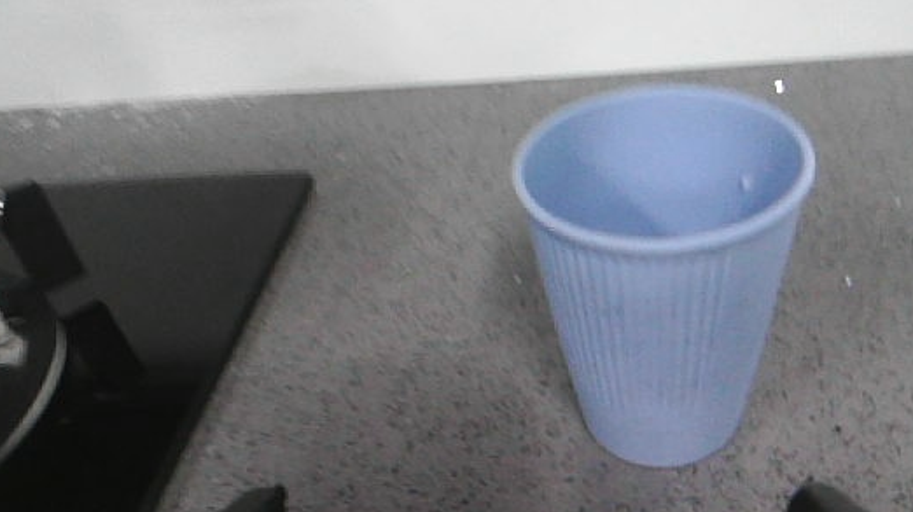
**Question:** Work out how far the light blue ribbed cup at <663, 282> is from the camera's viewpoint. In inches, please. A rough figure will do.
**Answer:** around 8 inches

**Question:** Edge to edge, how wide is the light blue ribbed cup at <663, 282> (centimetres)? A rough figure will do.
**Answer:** around 7 centimetres

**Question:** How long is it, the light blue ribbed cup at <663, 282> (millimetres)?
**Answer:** around 114 millimetres

